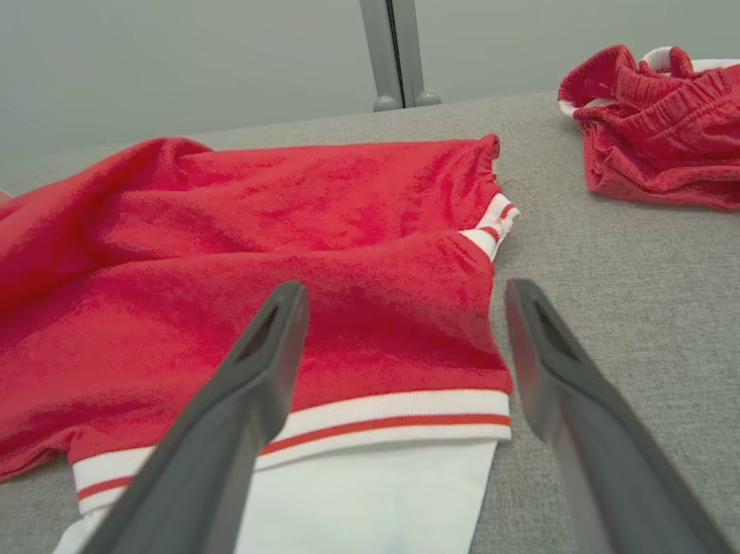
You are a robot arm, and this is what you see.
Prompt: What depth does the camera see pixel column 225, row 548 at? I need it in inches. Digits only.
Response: 2.7

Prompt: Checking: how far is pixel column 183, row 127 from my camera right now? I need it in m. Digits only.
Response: 0.836

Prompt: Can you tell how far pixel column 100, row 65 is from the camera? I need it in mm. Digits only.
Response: 778

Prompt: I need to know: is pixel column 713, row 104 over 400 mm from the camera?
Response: no

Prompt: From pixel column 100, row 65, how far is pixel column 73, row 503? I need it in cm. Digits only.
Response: 78.3

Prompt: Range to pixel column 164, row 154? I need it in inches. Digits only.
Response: 10.9

